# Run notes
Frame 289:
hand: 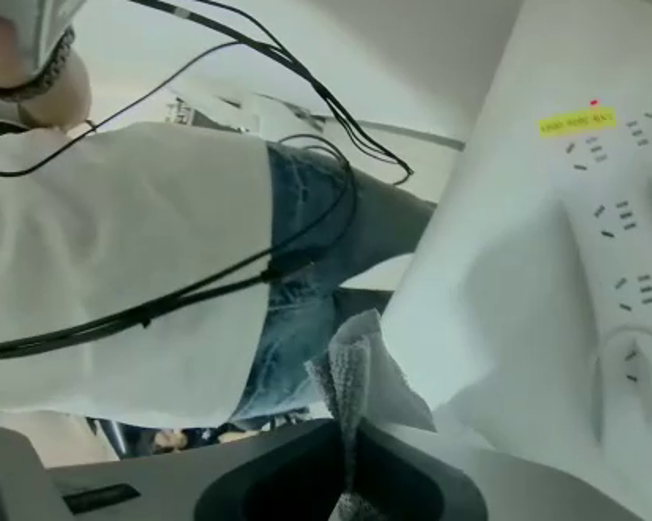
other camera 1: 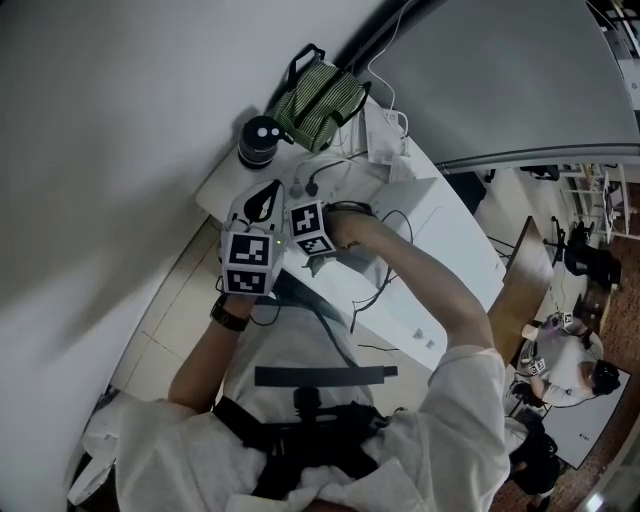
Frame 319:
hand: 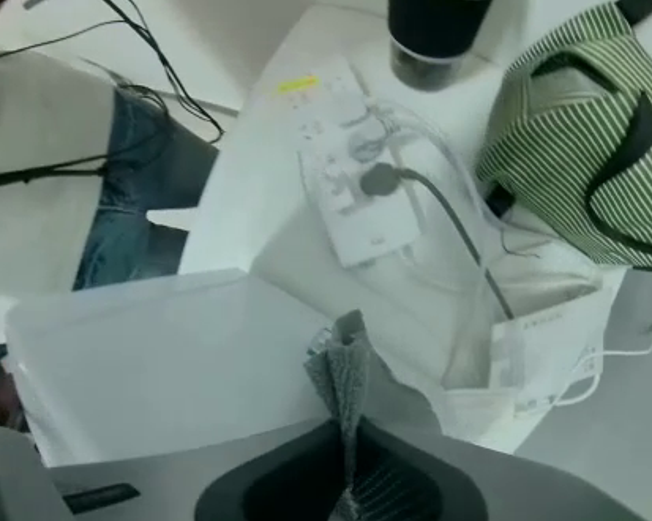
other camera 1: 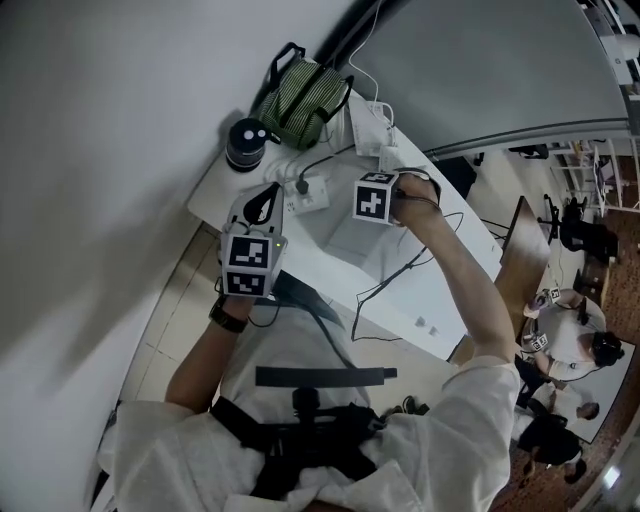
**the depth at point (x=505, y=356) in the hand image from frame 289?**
about 13.3 centimetres

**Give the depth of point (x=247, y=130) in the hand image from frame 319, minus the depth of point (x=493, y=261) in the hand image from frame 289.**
13.2 centimetres

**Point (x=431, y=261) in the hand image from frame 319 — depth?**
about 24.4 centimetres

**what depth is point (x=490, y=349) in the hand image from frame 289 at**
about 14.3 centimetres

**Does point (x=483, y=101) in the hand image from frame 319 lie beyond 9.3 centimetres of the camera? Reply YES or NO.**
YES

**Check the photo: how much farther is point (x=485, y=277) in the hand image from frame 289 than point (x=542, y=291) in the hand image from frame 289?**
about 3.2 centimetres

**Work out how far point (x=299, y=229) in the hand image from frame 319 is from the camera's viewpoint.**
about 27.1 centimetres

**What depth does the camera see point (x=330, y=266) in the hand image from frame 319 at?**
about 26.6 centimetres

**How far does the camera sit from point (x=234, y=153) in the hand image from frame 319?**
about 28.5 centimetres

